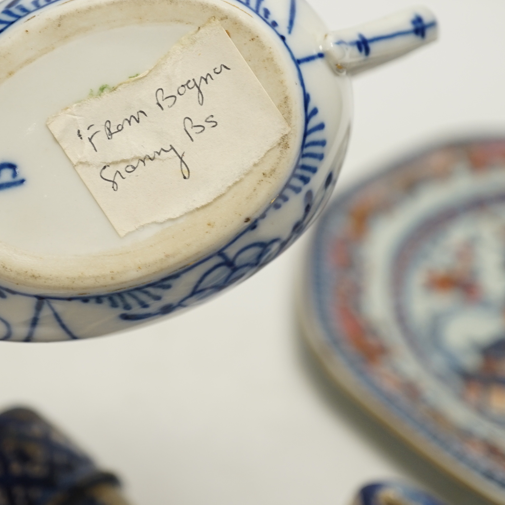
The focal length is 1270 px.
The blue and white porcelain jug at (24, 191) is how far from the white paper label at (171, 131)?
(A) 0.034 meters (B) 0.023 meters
A
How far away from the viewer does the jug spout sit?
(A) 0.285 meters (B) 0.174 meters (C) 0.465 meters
A
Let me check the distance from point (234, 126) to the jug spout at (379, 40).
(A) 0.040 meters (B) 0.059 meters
A
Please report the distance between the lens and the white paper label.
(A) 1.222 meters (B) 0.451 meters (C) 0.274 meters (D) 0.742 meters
C
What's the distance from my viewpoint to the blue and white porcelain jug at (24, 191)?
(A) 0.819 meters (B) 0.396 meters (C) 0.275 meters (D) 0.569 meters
C
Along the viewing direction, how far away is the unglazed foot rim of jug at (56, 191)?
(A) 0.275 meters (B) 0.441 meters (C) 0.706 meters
A
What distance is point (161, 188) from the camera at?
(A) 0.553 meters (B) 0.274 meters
B
